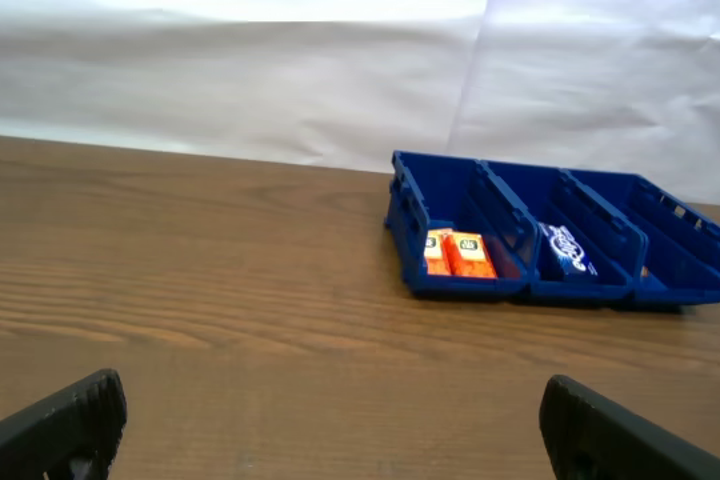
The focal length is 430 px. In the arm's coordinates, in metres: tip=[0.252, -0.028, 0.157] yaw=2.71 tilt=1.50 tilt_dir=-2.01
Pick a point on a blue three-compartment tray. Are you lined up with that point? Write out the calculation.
Blue three-compartment tray: pixel (640, 232)
Where the gripper would land, going straight down: below the picture
Error right in the picture: about 0.272 m
Error up in the picture: about 0.277 m
Picture right, in the arm's axes = (cos(yaw), sin(yaw)) = (cos(2.71), sin(2.71)) = (-0.908, 0.418)
Picture up, in the arm's axes = (-sin(yaw), cos(yaw)) = (-0.418, -0.908)
Move = error right * picture right + error up * picture up = 0.272 * (-0.908, 0.418) + 0.277 * (-0.418, -0.908) = (-0.363, -0.138) m
Target = tip + move = (0.252, -0.028) + (-0.363, -0.138) = (-0.111, -0.166) m
Distance to move = sqrt((-0.363)^2 + (-0.138)^2) = 0.388 m
Lined up (within 0.02 m)? 0.388 >= 0.02, so no
